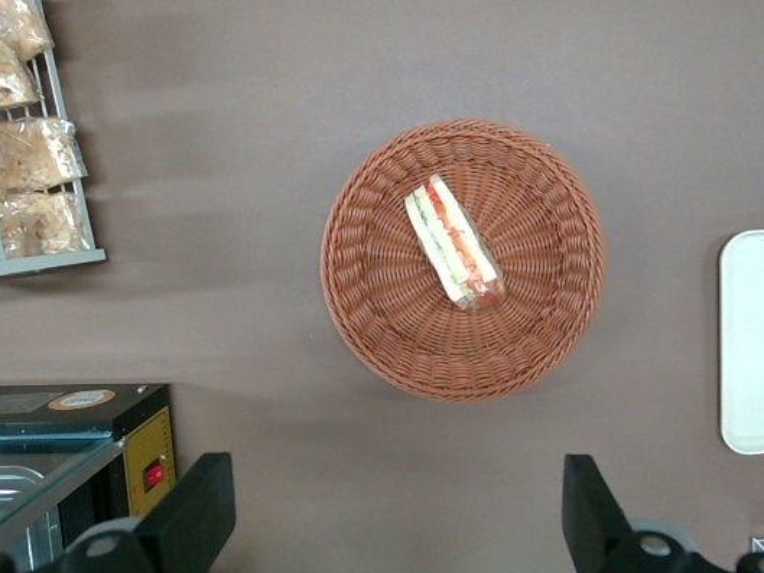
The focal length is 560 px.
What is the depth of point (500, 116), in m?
0.610
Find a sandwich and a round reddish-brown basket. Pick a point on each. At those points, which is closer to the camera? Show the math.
Sandwich: at (454, 243), depth: about 52.6 cm
Round reddish-brown basket: at (369, 290), depth: about 62.1 cm
Depths: 52.6 < 62.1
Closer: sandwich
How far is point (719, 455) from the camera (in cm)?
66.5
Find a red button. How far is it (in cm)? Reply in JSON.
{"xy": [153, 475], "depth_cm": 60.0}
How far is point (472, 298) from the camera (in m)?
0.504
